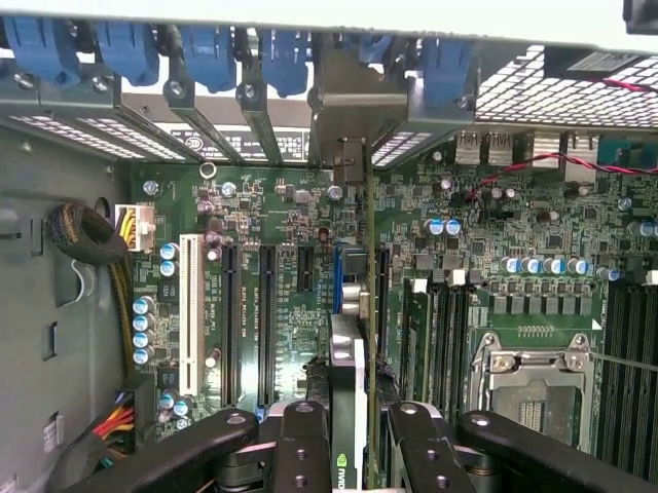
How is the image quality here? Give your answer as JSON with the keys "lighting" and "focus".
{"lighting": "bright enough to see the board clearly, with some glare on metal parts", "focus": "mostly sharp, though small printed text is hard to read"}

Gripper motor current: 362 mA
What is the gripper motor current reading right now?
The gripper motor current is 362 mA.

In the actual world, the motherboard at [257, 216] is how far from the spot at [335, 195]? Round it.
about 2 inches

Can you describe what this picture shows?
A black robot gripper holds an upright card inside an open computer case, above a green circuit board with slots, capacitors and cables.

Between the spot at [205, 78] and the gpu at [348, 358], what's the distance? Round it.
about 4 inches

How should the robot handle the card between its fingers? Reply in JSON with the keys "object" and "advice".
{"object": "expansion card", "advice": "Grip it gently by its edges, keep it upright, and move it straight in or out of its slot without bending it or touching the contacts."}

